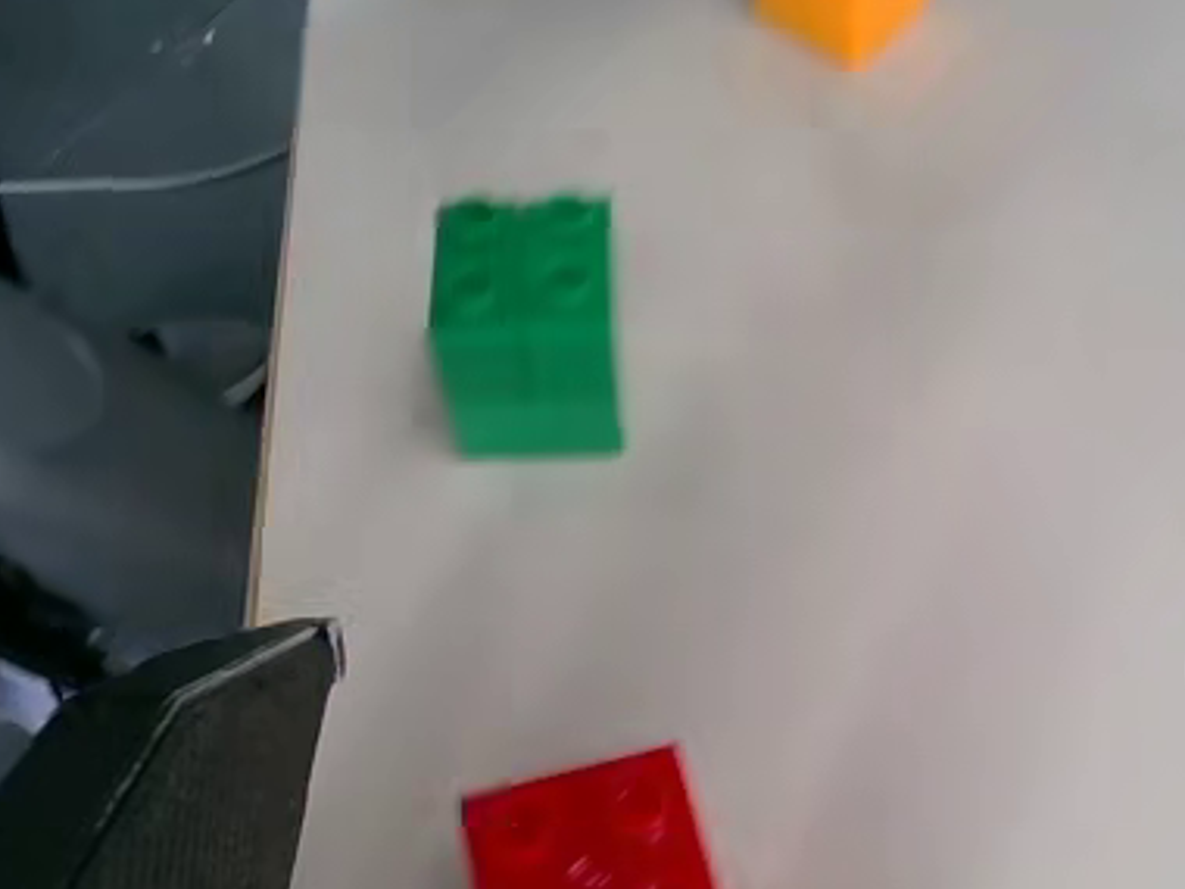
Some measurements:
- how wide the green cube is in cm?
- Roughly 2.9 centimeters
- Tell me how long the green cube is, end to end. In cm, please.
- Roughly 4.4 centimeters
